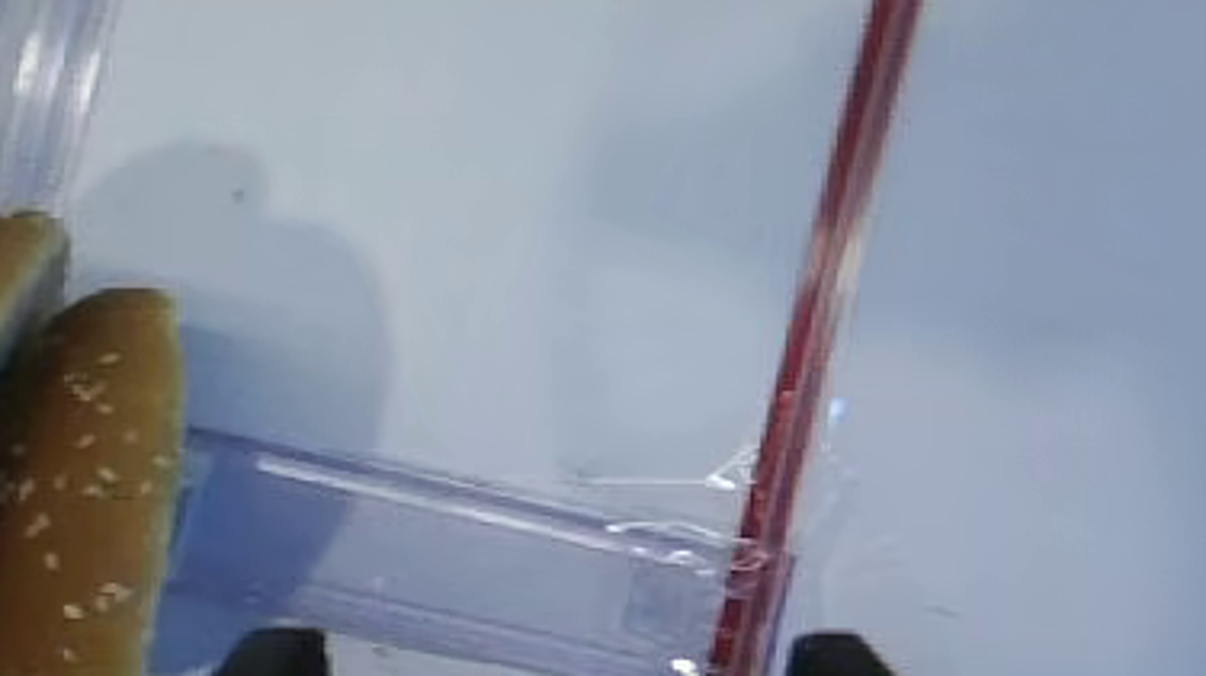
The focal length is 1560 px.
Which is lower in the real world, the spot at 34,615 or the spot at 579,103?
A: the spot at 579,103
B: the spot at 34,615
A
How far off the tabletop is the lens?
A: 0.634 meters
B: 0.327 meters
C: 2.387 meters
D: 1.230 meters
B
